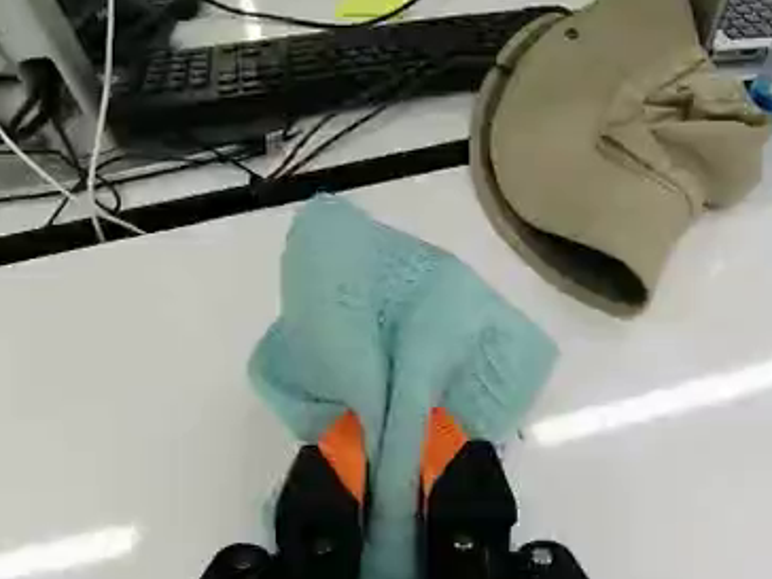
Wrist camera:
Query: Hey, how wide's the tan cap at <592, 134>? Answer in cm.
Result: 21.4 cm
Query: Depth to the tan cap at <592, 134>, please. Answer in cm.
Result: The tan cap at <592, 134> sits about 37.8 cm away.
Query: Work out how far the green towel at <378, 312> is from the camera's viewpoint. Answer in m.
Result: 0.160 m.
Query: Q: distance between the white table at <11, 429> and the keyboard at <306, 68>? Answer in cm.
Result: Around 34.7 cm, point to point.
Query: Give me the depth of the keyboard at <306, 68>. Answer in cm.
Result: I'd say 42.9 cm.
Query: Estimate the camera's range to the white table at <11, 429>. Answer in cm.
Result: Depth: 28.4 cm.
